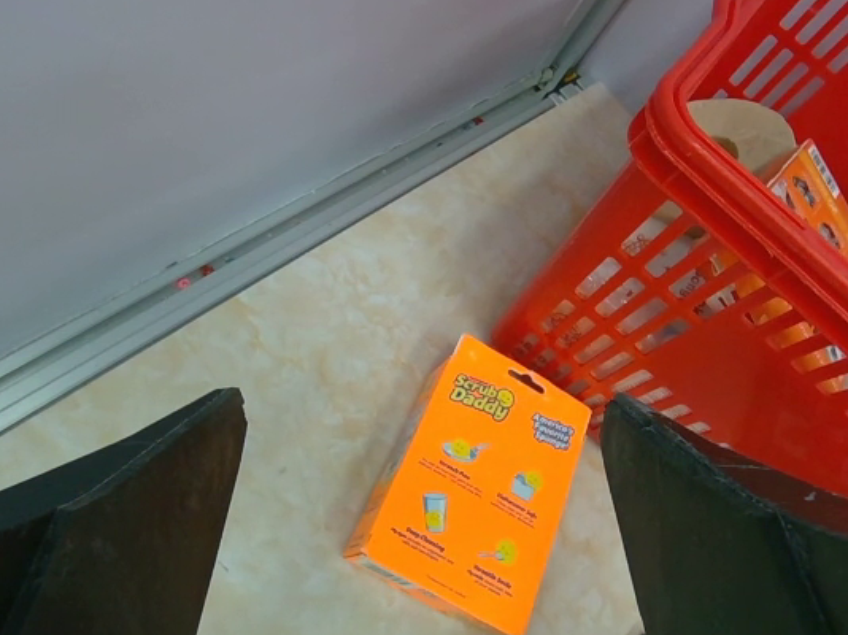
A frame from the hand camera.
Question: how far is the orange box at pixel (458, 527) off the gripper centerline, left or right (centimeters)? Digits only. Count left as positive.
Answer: -2.3

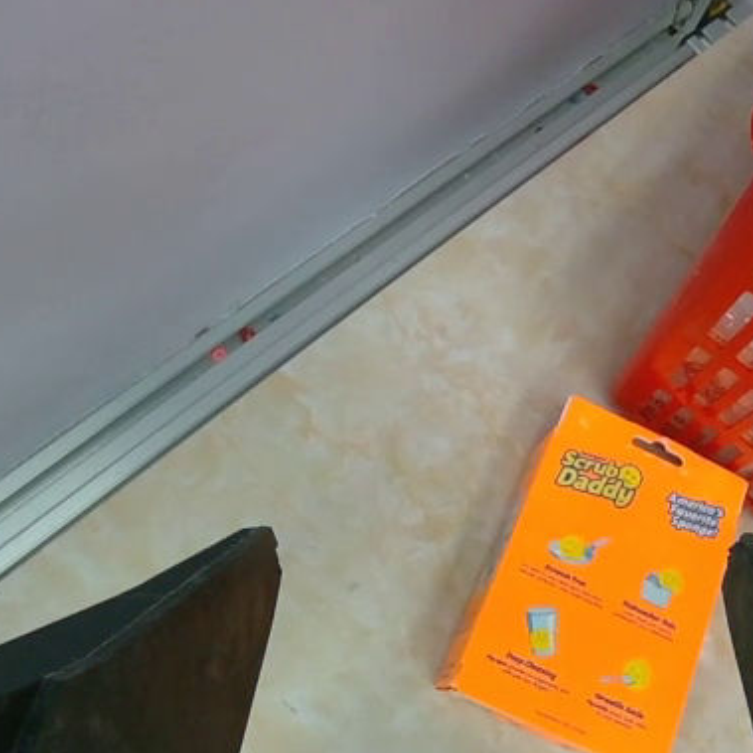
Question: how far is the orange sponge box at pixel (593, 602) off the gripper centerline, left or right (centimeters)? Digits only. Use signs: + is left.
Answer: -4.4

